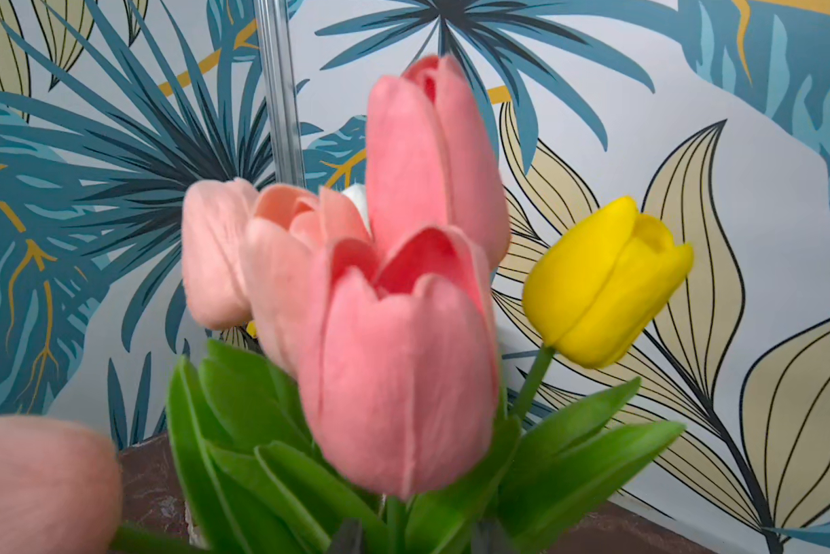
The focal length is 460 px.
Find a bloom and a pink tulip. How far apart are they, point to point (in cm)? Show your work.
Bloom: pixel (606, 279), depth ~ 11.9 cm
Pink tulip: pixel (434, 168), depth ~ 8.8 cm
Gap in the image plane ~ 5.0 cm
Depth gap = 11.9 - 8.8 = 3.1 cm
Distance = sqrt(gap in the image plane**2 + depth gap**2) = sqrt(5.0**2 + 3.1**2) = 5.9 cm
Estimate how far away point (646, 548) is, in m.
0.411
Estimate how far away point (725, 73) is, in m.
0.362
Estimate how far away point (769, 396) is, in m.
0.389
